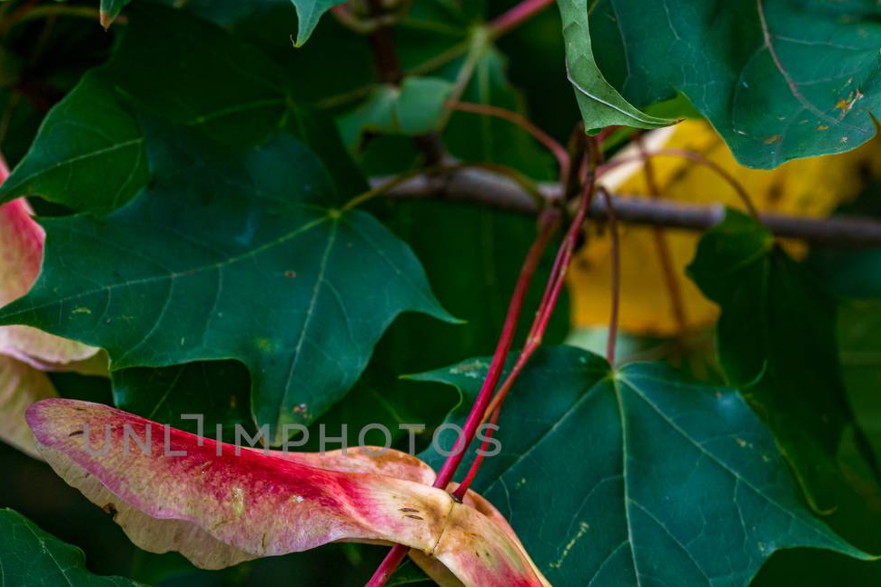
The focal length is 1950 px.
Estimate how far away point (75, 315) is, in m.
0.196
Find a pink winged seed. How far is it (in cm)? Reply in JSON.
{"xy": [452, 550], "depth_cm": 17.7}
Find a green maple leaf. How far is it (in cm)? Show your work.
Position in the image: (230, 275)
Endpoints: (46, 258), (430, 293)
Size in the image = √((430 − 46)² + (293 − 258)²) = 386 px
Actual size ≈ 4.1 cm
Depth = focal length × actual size / size in the image = 1950 × 4.1 / 386 = 20.7 cm
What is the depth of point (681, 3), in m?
0.202
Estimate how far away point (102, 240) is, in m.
0.201
